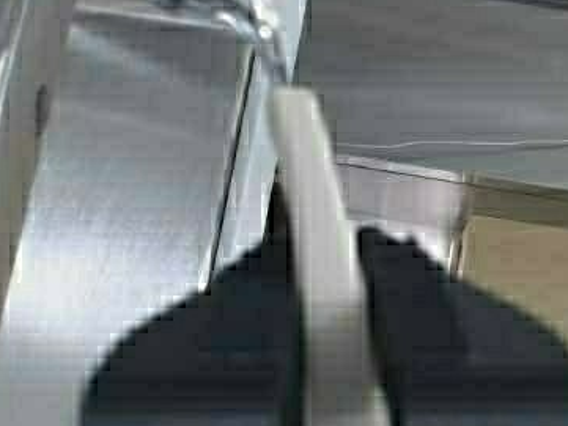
### Does the point at (66,115) appear closer to the camera than the point at (543,186) in this picture?
[1] Yes [2] No
[1] Yes

### Need depth of the point at (175,93) from the camera.
[1] 106 cm [2] 46 cm [3] 69 cm
[3] 69 cm

### How far is the point at (475,73) beyond the point at (131,146) as seen from the camera?
[1] 182 cm [2] 68 cm [3] 111 cm
[2] 68 cm

### depth from camera for the point at (477,184)
[1] 138 cm [2] 70 cm [3] 18 cm [4] 35 cm
[1] 138 cm

### What's the camera depth reading for the point at (486,65)?
[1] 138 cm [2] 216 cm
[1] 138 cm

### I'd like to know the distance between the point at (175,93) and the point at (543,186).
[1] 41 cm [2] 76 cm
[2] 76 cm

